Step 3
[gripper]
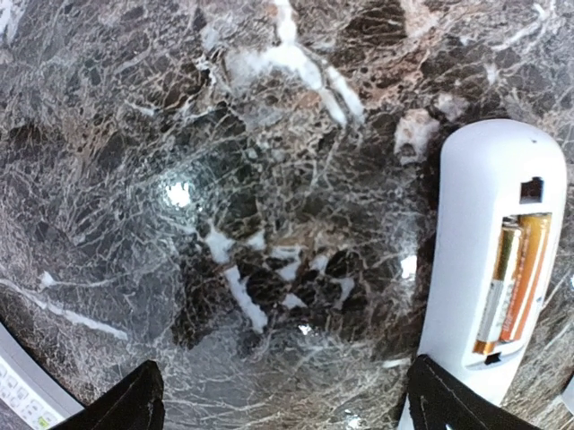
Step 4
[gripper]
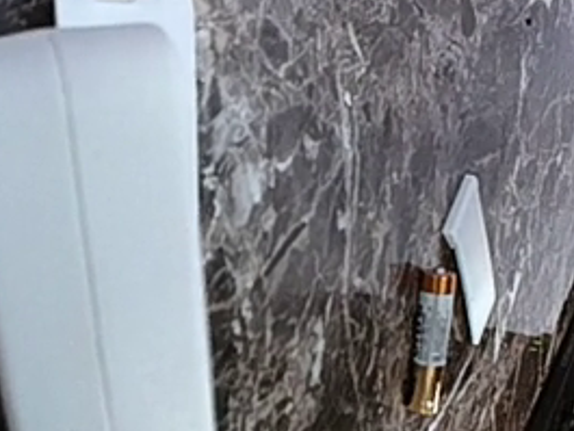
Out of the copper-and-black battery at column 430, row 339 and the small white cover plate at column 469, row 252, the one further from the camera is the small white cover plate.
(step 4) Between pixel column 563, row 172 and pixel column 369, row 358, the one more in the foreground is pixel column 369, row 358.
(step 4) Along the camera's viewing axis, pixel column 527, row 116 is thirty-one centimetres out.
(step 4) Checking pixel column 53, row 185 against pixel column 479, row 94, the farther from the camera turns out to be pixel column 479, row 94.
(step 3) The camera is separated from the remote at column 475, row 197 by seven centimetres.
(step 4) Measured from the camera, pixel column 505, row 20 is twenty-eight centimetres away.
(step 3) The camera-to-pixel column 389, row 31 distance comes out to seven centimetres.
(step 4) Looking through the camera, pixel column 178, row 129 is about six centimetres away.
